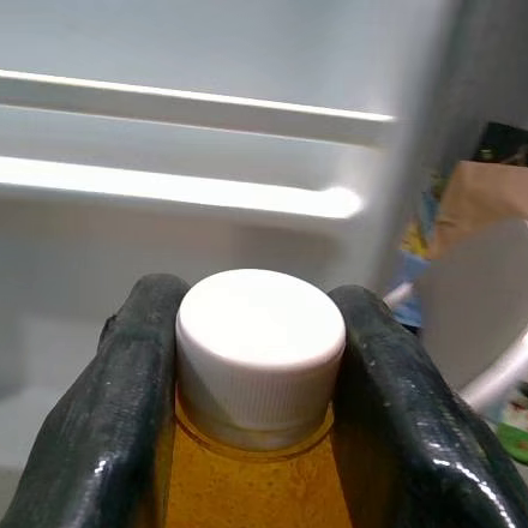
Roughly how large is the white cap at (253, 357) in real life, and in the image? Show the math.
True span ≈ 3.1 cm
Edges: (232, 444), (275, 273)
Apparent span = √((275 − 232)² + (444 − 273)²) = 176 px
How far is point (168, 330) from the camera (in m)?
0.076
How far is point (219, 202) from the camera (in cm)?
25.0
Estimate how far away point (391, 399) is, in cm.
6.3
